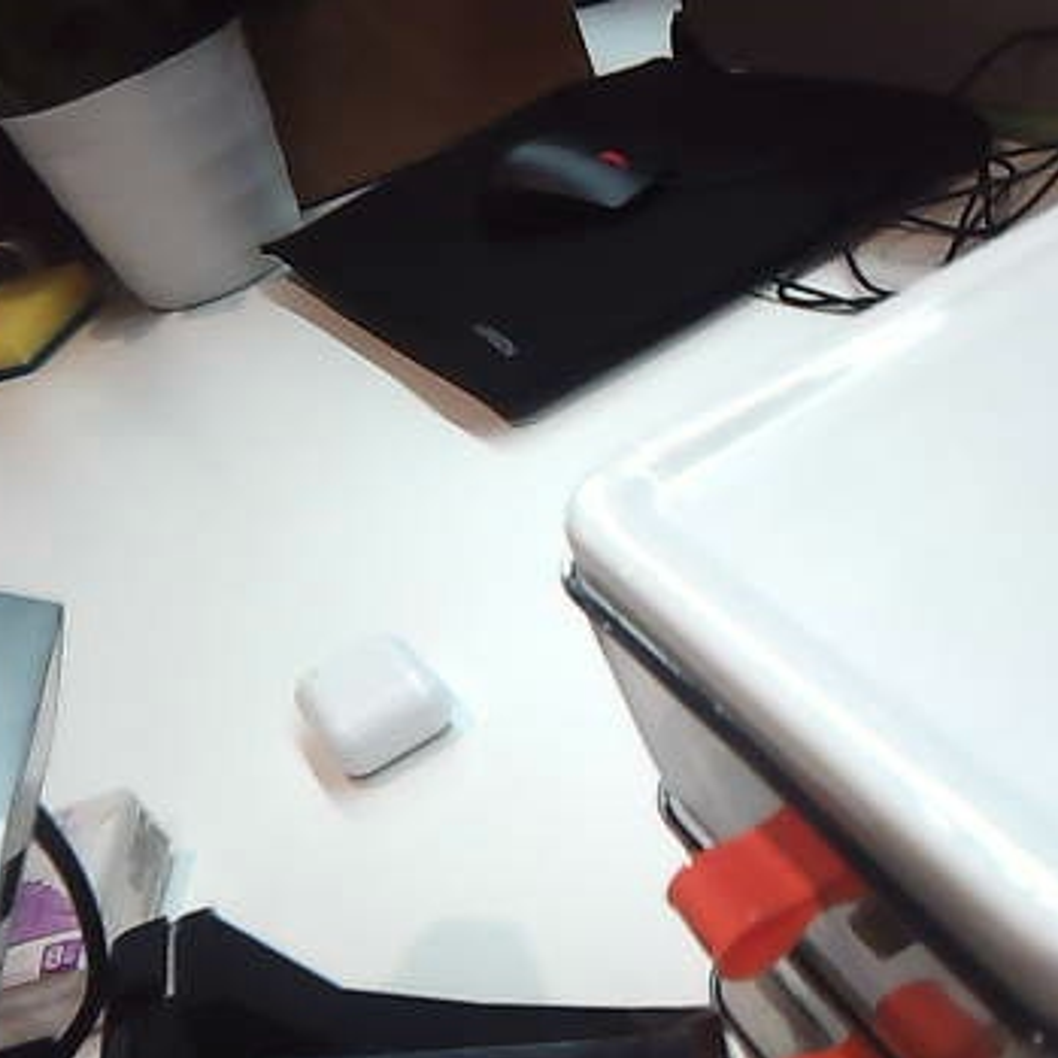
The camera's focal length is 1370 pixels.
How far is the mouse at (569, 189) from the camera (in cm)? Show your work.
Physical size ≈ 4.4 cm
Edge pixels: (569, 140), (569, 222)
Size in pixels = 222 - 140 = 82 px
Depth = focal length · physical size / size in pixels = 1370 · 4.4 / 82 = 73.5 cm
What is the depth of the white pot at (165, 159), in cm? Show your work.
Physical size ≈ 13.0 cm
Edge pixels: (78, 221), (273, 139)
Size in pixels = √((273 - 78)² + (221 - 139)²) = 212 px
Depth = focal length · physical size / size in pixels = 1370 · 13.0 / 212 = 84.0 cm
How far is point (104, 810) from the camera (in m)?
0.419
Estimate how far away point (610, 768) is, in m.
0.408
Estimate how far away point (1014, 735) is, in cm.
13.7
